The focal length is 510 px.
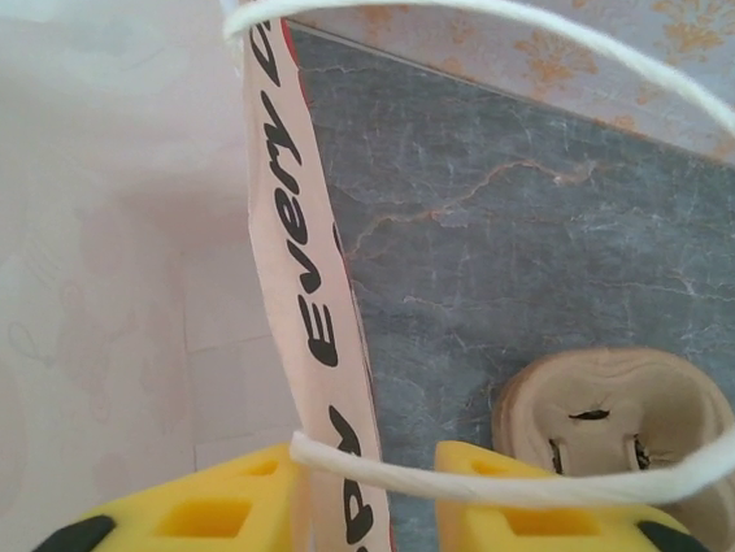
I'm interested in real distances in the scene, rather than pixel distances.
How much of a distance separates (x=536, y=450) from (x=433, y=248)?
163mm

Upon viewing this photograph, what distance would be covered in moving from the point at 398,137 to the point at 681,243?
0.715 ft

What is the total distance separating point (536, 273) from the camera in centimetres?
35.7

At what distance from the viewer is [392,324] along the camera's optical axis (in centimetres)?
35.1

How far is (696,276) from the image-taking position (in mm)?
353

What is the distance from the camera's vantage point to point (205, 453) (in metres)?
0.314

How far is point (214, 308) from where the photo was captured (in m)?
0.341

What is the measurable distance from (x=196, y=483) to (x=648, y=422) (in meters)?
0.260

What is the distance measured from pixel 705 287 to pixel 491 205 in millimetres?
157

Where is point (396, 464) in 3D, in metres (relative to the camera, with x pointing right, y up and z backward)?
(0.019, -0.120, -0.325)

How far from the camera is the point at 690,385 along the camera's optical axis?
0.802 feet

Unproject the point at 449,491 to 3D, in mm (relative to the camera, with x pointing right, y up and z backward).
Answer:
(11, -30, -70)

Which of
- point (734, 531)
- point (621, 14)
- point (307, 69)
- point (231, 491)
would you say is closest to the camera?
point (231, 491)

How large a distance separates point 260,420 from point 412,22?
311mm

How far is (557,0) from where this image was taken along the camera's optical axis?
1.058 ft

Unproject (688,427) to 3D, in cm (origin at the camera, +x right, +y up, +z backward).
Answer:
(15.5, -7.4, -24.5)

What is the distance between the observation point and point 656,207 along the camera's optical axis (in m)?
0.368

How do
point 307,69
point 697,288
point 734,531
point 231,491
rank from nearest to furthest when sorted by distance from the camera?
1. point 231,491
2. point 734,531
3. point 697,288
4. point 307,69

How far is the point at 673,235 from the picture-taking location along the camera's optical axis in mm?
362

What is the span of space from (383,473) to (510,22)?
36.0 cm

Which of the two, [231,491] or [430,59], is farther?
[430,59]

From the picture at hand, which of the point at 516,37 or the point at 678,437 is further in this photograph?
the point at 516,37

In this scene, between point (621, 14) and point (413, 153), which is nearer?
point (621, 14)
